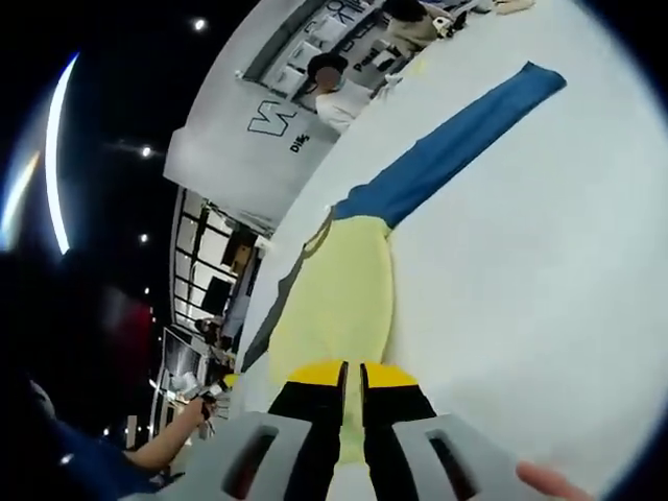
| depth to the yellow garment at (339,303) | 28.7 cm |
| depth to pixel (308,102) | 207.7 cm |
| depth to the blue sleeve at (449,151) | 21.7 cm |
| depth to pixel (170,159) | 206.5 cm |
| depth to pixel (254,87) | 183.9 cm |
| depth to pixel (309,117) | 222.2 cm |
